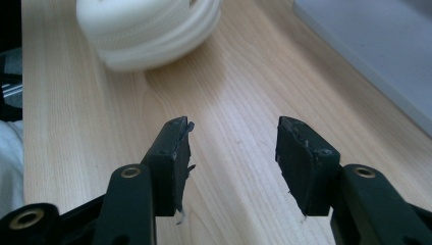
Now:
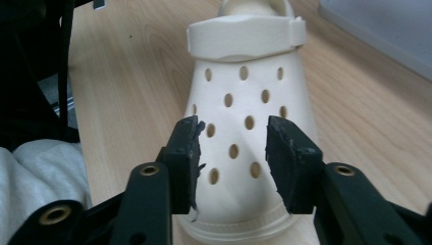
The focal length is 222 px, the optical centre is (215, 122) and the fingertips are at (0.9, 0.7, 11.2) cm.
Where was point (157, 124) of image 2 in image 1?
[104, 111]
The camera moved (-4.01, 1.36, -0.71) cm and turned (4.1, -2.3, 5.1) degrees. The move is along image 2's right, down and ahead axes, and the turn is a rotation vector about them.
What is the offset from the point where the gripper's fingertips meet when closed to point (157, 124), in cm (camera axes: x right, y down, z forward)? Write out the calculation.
Match in image 1: (104, 111)
Lens distortion: small
Without the rotation = (104, 111) rotated by (-4.1, 2.3, -5.1) degrees = (115, 136)
Disparity in x = 115 − 157 = -42 px
Pixels from centre = 115 − 215 = -100 px
Depth = (focal length × move right − pixels from centre × move ahead) ÷ disparity = (222 × (-4.01) − (-100) × (-0.71)) ÷ (-42) = (-890.22 − 71) ÷ (-42) = -961.22 ÷ (-42) = 22.9 cm
Right of the camera = (x − centre x) × depth ÷ focal length = (157 − 215) × 22.9 ÷ 222 = -6.0 cm
Down from the camera = (y − centre y) × depth ÷ focal length = (124 − 122) × 22.9 ÷ 222 = 0.2 cm
Offset = (right, down, depth) − fingertips = (-6.0, 0.2, 22.9) − (0.9, 0.7, 11.2) = (-6.9, -0.5, 11.7) cm
Would the fingertips close on that exact spot? no
